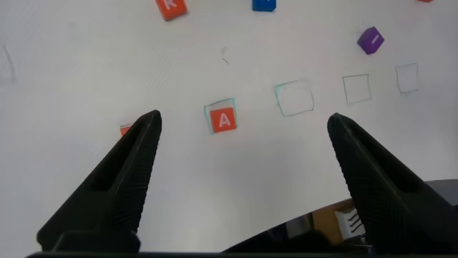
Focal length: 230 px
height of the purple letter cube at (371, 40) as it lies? roughly 17 millimetres
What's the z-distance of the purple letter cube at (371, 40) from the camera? roughly 360 millimetres
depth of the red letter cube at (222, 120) roughly 308 millimetres
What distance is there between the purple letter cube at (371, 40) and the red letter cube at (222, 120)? roughly 271 millimetres
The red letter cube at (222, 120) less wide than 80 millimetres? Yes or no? yes
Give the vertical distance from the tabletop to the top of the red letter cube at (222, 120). roughly 15 millimetres
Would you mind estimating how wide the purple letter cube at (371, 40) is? roughly 31 millimetres
